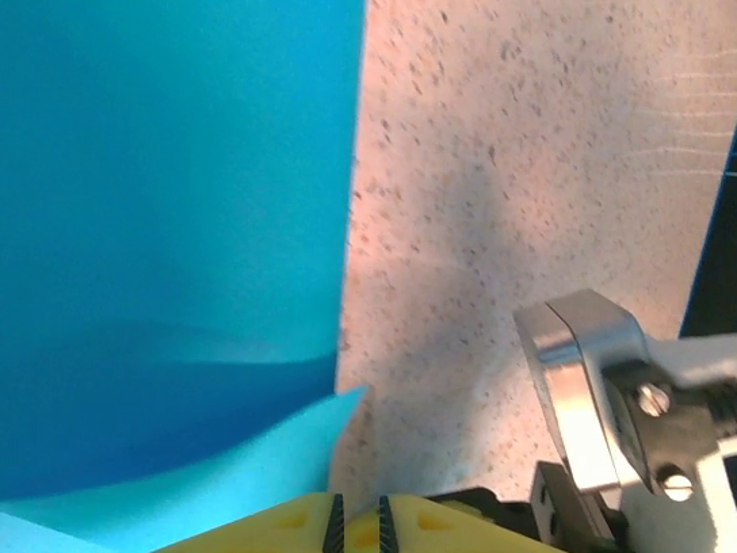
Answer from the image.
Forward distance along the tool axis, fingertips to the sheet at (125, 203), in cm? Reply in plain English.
Along the tool axis, the sheet at (125, 203) sits beyond the tool tip by 2.8 cm.

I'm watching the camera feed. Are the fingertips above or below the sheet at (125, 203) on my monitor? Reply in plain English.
The fingertips appear below the sheet at (125, 203) in the picture.

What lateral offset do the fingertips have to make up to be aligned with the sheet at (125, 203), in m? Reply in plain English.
Lining my fingers up with the sheet at (125, 203) takes a sideways move of 0.044 m left.

